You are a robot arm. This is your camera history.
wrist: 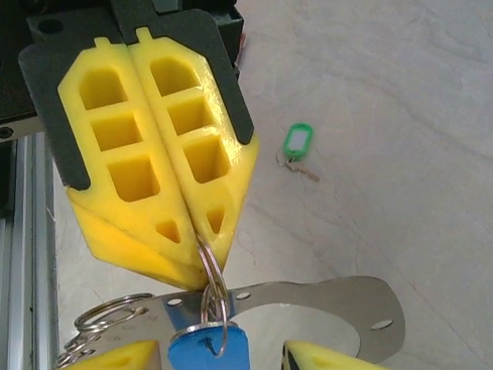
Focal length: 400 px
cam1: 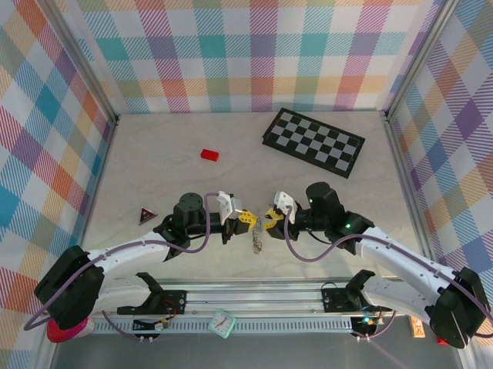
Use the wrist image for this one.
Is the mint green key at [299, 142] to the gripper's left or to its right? right
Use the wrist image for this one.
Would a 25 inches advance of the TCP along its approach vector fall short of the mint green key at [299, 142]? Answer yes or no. no
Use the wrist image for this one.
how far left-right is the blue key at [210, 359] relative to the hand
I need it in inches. 0.1 inches left
